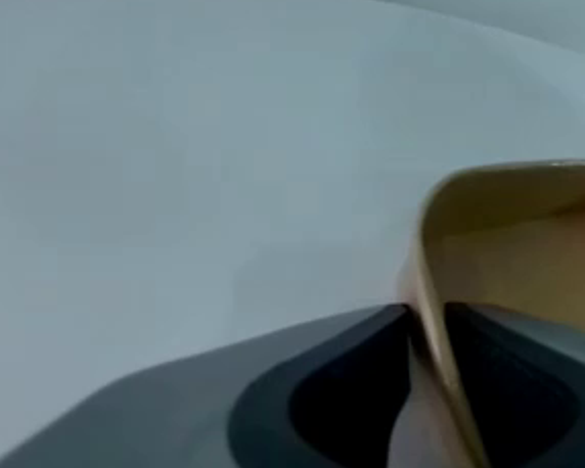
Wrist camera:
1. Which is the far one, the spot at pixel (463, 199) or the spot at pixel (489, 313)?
spot at pixel (463, 199)
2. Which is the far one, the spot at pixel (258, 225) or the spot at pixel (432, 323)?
spot at pixel (258, 225)
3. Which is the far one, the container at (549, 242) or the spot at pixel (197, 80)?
spot at pixel (197, 80)
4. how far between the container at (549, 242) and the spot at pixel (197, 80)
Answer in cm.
22.6
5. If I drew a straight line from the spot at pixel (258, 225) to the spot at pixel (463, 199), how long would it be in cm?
8.9
